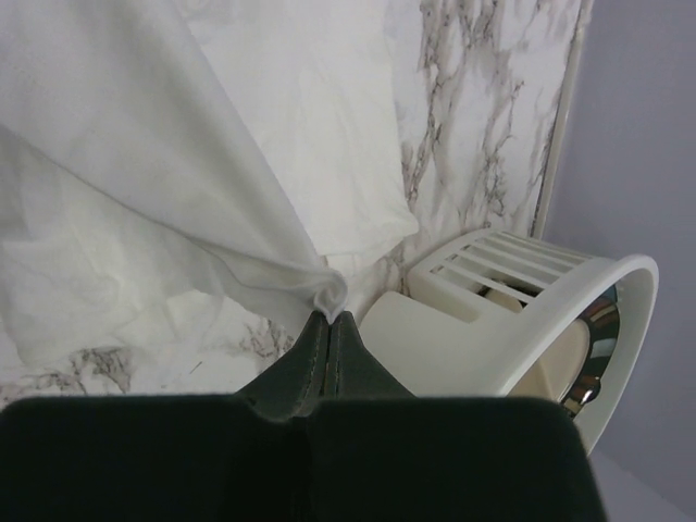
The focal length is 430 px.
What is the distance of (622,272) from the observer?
34.2 cm

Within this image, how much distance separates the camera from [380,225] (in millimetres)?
374

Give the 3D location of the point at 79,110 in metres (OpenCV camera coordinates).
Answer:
(-0.133, -0.075, 0.207)

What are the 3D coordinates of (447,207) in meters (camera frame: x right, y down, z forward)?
(0.098, -0.057, 0.434)

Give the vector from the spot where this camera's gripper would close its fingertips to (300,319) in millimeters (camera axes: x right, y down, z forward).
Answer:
(-14, 3, 21)

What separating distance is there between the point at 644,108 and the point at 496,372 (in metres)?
0.35

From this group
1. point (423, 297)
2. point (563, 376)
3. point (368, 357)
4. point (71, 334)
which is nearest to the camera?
point (368, 357)

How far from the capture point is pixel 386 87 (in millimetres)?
325

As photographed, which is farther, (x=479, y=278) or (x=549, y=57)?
(x=549, y=57)

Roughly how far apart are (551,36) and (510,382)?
353 mm

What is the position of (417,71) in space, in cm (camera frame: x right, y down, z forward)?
(5.3, -15.3, 33.8)

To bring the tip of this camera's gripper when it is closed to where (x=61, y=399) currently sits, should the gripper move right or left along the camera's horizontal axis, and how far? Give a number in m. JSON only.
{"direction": "left", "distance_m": 0.018}

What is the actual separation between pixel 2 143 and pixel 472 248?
1.212 feet

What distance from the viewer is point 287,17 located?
259 millimetres

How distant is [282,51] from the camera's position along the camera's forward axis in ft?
0.87

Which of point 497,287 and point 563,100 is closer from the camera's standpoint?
point 497,287

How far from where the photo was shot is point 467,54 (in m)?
0.36

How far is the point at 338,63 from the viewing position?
0.29m

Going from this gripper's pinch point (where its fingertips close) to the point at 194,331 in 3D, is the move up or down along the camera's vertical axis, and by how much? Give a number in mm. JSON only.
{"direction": "down", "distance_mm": 30}

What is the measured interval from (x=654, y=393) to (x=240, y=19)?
61.1 cm

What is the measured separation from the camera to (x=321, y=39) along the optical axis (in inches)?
10.95

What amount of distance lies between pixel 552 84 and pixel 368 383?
485 mm

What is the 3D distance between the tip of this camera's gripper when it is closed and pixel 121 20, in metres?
0.17

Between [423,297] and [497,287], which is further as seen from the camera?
[423,297]

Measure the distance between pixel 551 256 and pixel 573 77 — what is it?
0.23m

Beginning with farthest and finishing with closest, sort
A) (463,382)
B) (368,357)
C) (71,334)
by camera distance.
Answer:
(463,382) > (71,334) > (368,357)

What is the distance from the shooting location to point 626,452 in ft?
1.94
